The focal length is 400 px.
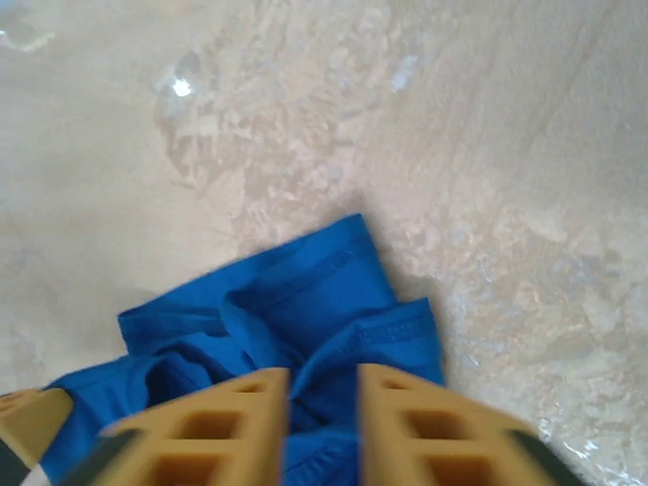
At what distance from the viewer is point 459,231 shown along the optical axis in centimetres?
15.5

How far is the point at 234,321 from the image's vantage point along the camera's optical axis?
196 mm

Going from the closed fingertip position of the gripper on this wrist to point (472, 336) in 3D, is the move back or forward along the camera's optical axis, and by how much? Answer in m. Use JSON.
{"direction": "forward", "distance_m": 0.060}

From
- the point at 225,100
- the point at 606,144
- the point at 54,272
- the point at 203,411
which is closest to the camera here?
the point at 203,411

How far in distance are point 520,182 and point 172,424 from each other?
133mm

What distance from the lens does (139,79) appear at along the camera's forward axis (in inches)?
10.84

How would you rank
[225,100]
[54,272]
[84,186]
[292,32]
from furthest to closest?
[54,272]
[84,186]
[225,100]
[292,32]

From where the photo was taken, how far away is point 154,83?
0.871 feet

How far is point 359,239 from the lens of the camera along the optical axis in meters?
0.17

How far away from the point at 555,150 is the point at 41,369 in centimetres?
47.8

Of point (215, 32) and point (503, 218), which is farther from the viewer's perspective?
point (215, 32)

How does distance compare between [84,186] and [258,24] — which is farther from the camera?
[84,186]

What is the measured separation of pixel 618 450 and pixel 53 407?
0.912ft

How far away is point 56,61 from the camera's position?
0.35m

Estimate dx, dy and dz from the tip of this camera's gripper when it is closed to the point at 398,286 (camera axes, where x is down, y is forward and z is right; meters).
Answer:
(-0.014, 0.077, 0.032)

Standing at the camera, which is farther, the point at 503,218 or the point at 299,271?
the point at 299,271

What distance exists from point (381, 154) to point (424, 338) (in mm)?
79

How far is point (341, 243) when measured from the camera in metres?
0.17

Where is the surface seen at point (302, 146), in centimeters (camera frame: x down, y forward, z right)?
(-4.6, 19.7, -1.0)

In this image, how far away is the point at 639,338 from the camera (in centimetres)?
12.4

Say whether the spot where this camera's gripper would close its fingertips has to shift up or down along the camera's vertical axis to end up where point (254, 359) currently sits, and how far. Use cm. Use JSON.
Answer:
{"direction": "down", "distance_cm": 2.3}

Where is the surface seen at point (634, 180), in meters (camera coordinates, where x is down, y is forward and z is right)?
(-0.019, 0.123, 0.098)

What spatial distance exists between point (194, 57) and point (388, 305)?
188 mm

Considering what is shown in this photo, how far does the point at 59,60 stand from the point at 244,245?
273mm

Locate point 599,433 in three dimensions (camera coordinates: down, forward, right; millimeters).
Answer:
(64, 132, 93)

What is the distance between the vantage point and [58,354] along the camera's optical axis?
37.5 centimetres

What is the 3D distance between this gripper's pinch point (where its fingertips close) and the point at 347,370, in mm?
83
